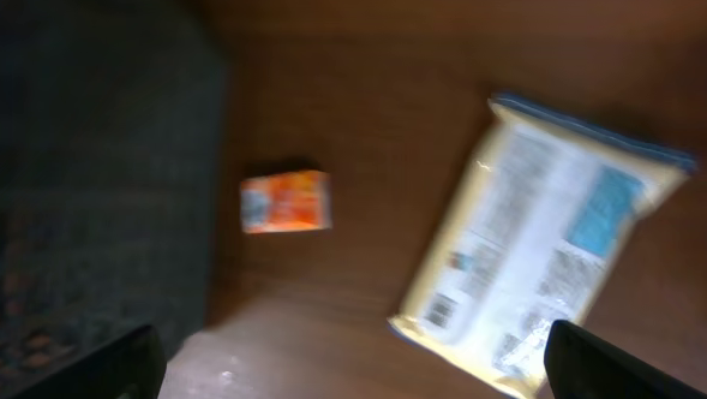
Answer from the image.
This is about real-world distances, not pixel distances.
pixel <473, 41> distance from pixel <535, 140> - 10.6cm
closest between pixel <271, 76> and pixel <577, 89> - pixel <577, 89>
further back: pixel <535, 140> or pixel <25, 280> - pixel <535, 140>
